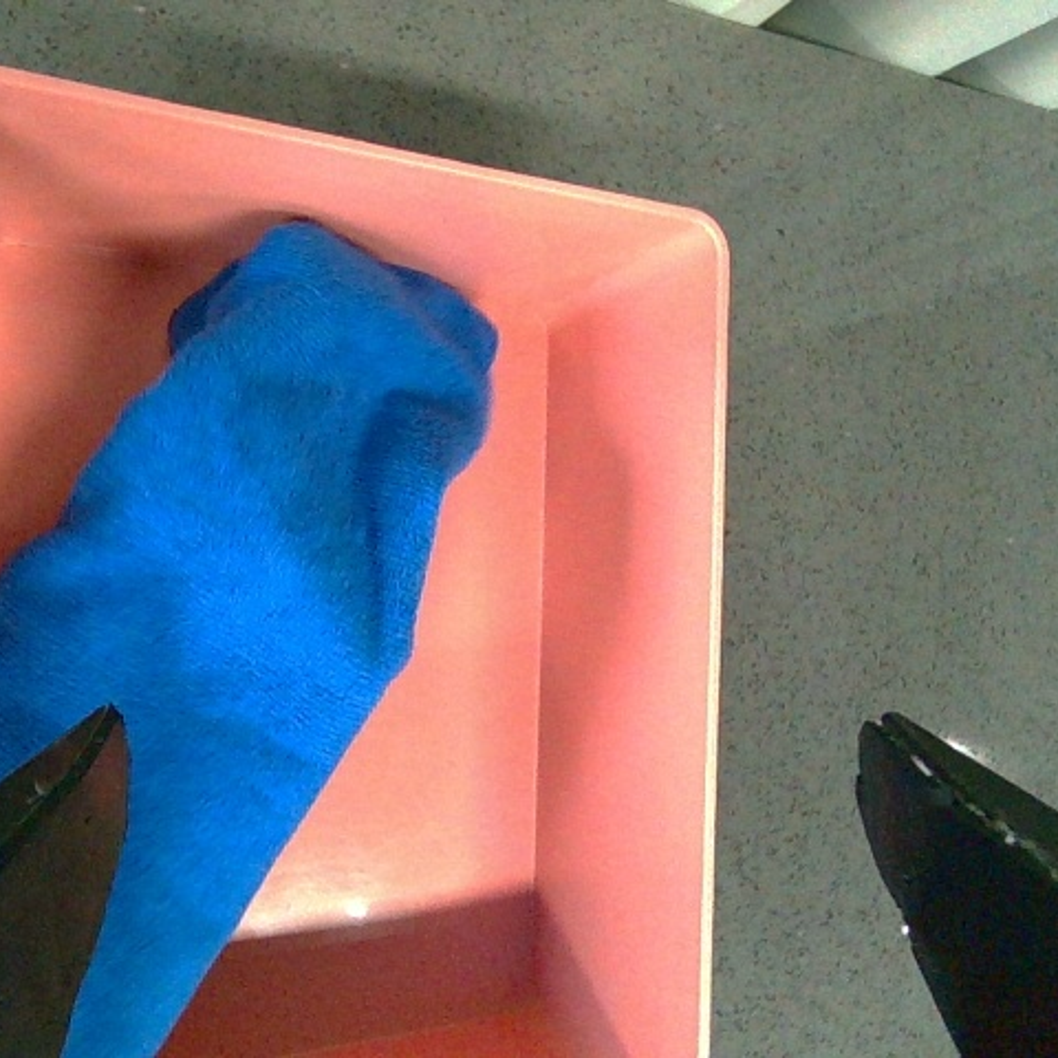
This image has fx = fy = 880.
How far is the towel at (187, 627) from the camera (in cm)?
26.5
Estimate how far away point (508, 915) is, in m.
0.37
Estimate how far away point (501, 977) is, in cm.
36.7
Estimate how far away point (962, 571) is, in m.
0.48
